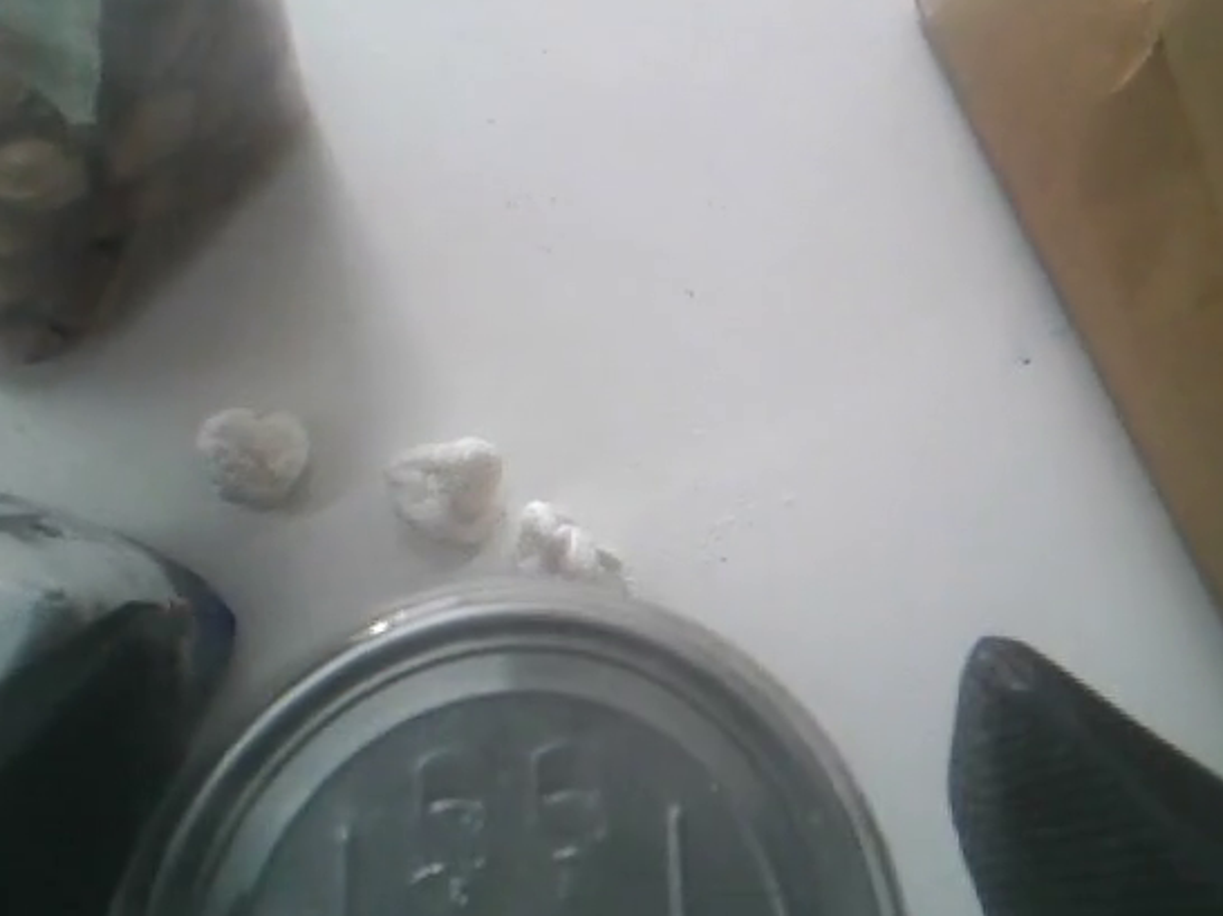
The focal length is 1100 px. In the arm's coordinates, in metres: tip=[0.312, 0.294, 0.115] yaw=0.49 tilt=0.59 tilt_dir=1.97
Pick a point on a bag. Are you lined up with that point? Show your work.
Bag: at (81, 81)
Going straight down, the gripper lands at: (575, 703)
Gap right in the picture ~ -0.082 m
Gap up in the picture ~ 0.101 m
Picture right, in the arm's axes = (cos(yaw), sin(yaw)) = (cos(0.49), sin(0.49)) = (0.882, 0.471)
Picture up, in the arm's axes = (-sin(yaw), cos(yaw)) = (-0.471, 0.882)
Move = gap right * picture right + gap up * picture up = -0.082 * (0.882, 0.471) + 0.101 * (-0.471, 0.882) = (-0.120, 0.050) m
Goal = tip + move = (0.312, 0.294) + (-0.120, 0.050) = (0.192, 0.344) m
Distance to move = sqrt((-0.120)**2 + 0.050**2) = 0.130 m
Lined up (within 0.02 m)? 0.130 >= 0.02, so no
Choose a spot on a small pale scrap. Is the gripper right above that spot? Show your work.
Small pale scrap: at (256, 451)
Going straight down, the gripper lands at: (575, 703)
Gap right in the picture ~ -0.057 m
Gap up in the picture ~ 0.045 m
Picture right, in the arm's axes = (cos(yaw), sin(yaw)) = (cos(0.49), sin(0.49)) = (0.882, 0.471)
Picture up, in the arm's axes = (-sin(yaw), cos(yaw)) = (-0.471, 0.882)
Move = gap right * picture right + gap up * picture up = -0.057 * (0.882, 0.471) + 0.045 * (-0.471, 0.882) = (-0.071, 0.013) m
Goal = tip + move = (0.312, 0.294) + (-0.071, 0.013) = (0.241, 0.307) m
Distance to move = sqrt((-0.071)**2 + 0.013**2) = 0.072 m
Lined up (within 0.02 m)? 0.072 >= 0.02, so no
